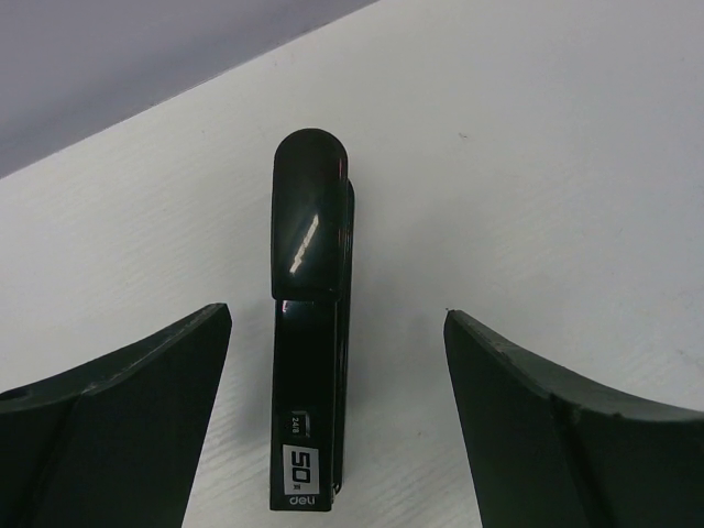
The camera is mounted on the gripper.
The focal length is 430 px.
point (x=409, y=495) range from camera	19 cm.
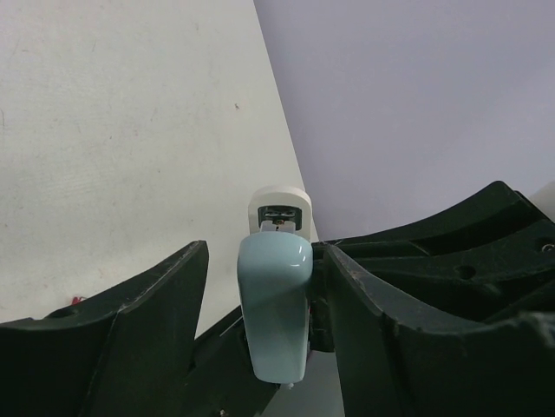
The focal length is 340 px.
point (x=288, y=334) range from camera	15 cm.
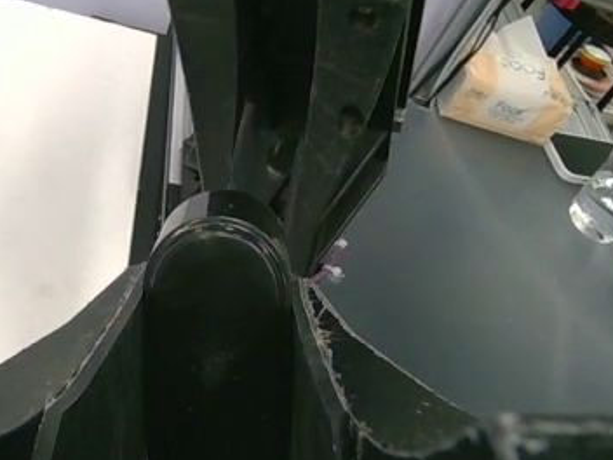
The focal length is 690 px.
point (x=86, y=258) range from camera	51 cm.
